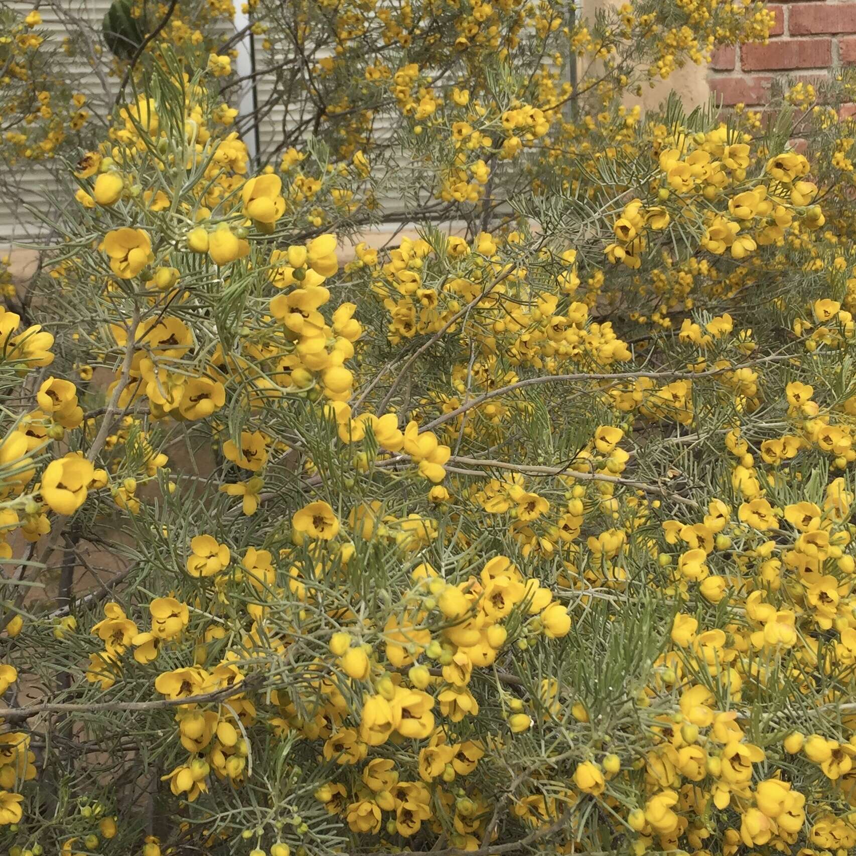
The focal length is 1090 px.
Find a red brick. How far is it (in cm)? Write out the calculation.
Pixel: (787, 55)
Edge pixels: (740, 58), (831, 51)
Size in the image = √((831 − 740)² + (58 − 51)²) = 91 px
True size ≈ 21.0 cm
Distance = focal length × true size / size in the image = 1090 × 21.0 / 91 = 251.5 cm
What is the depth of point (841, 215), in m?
2.295
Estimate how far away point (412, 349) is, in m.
1.678
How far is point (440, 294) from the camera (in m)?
1.542
